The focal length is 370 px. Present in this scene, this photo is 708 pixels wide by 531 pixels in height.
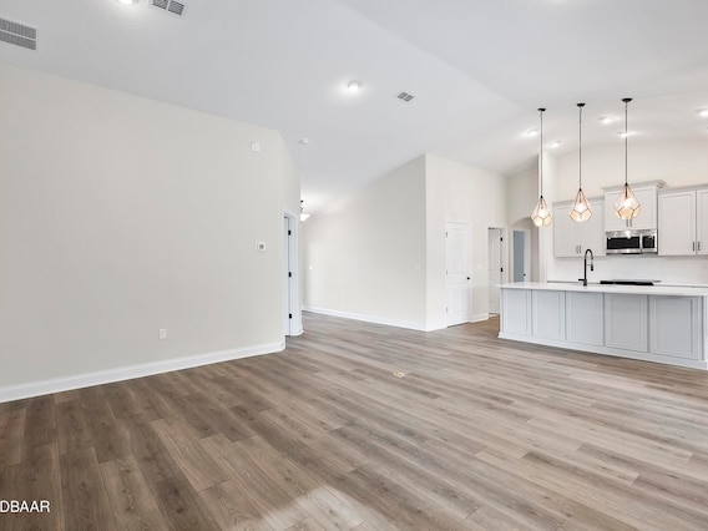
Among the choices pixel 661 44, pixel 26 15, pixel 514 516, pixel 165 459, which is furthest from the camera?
pixel 661 44

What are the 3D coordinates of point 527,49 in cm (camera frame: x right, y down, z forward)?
(190, -236, 405)

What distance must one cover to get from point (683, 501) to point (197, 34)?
5108 millimetres

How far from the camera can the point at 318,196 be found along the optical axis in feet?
28.7

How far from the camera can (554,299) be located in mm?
5735

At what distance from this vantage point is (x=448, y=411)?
10.7 ft

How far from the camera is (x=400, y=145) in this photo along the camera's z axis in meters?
6.55

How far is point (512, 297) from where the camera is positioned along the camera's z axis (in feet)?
20.4

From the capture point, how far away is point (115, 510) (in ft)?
6.35

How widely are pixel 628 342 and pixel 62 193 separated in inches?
279

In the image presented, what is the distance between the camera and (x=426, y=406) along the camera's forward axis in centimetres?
336

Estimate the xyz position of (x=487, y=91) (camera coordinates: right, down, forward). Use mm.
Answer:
(1922, -2497, 5316)

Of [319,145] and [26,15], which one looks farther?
[319,145]

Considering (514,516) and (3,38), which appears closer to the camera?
(514,516)

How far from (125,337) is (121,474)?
2.27m

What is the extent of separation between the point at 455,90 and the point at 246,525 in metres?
5.40

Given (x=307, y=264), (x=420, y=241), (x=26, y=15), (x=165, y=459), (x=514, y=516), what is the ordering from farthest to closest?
(x=307, y=264), (x=420, y=241), (x=26, y=15), (x=165, y=459), (x=514, y=516)

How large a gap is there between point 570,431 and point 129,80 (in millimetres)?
5425

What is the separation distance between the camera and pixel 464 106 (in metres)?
5.64

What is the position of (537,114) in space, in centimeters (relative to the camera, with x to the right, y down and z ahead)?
(301, -248, 608)

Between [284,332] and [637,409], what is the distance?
15.1 feet

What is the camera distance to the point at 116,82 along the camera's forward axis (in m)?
3.99

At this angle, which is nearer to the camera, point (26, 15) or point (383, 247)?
point (26, 15)
